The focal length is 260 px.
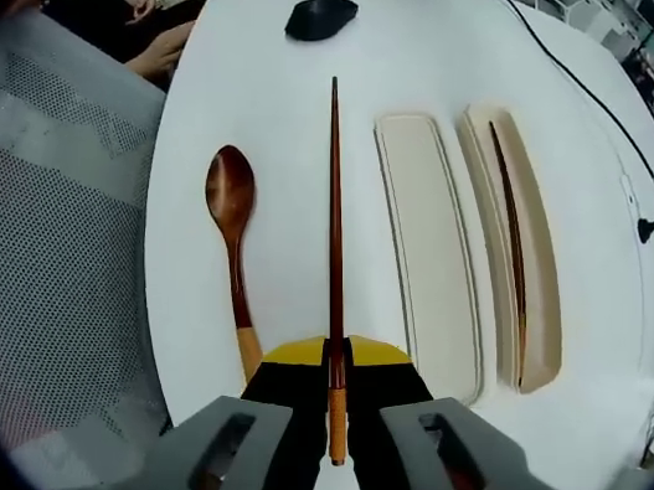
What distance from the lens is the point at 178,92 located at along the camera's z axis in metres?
0.22

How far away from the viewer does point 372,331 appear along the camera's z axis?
0.17 meters

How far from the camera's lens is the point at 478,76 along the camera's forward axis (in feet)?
0.68

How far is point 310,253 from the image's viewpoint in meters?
0.18

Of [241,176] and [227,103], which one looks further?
[227,103]

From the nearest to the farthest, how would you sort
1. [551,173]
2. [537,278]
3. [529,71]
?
[537,278] < [551,173] < [529,71]

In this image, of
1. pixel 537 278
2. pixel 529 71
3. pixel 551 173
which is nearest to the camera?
pixel 537 278

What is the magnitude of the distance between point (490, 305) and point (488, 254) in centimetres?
3.9

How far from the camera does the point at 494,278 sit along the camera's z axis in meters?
0.17

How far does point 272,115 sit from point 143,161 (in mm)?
147

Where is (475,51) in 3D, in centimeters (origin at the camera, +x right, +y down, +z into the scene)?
(18.6, -23.5, 21.8)

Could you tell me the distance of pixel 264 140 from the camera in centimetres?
19.7

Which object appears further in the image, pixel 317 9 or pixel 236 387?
pixel 317 9

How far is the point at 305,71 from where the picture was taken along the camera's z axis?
8.36 inches

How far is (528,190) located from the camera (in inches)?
6.44

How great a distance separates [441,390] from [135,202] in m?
0.31

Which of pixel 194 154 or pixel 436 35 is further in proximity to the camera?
pixel 436 35

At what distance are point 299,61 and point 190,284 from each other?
231mm

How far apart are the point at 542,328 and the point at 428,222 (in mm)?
129

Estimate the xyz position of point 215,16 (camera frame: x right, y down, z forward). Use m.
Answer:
(-0.172, -0.333, 0.250)

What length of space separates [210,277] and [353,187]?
12.3 cm

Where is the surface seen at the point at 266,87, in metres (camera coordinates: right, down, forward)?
(-0.059, -0.147, 0.210)

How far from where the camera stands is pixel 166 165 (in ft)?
0.65
